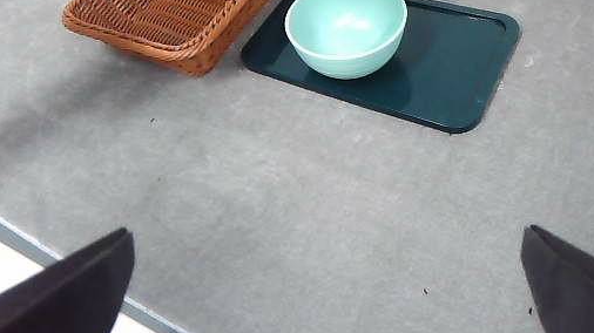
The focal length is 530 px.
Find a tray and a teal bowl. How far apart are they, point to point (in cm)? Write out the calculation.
Tray: at (439, 80), depth: about 52.4 cm
Teal bowl: at (345, 25), depth: about 56.6 cm
Offset in the image plane: about 11.1 cm
Depth offset = 56.6 - 52.4 = 4.2 cm
Total distance = sqrt(offset in the image plane^2 + depth offset^2) = sqrt(11.1^2 + 4.2^2) = 11.9 cm
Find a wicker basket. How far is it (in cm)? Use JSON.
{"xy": [142, 6], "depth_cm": 65.4}
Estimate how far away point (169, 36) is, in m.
0.614
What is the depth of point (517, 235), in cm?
41.7
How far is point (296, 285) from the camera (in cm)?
41.6
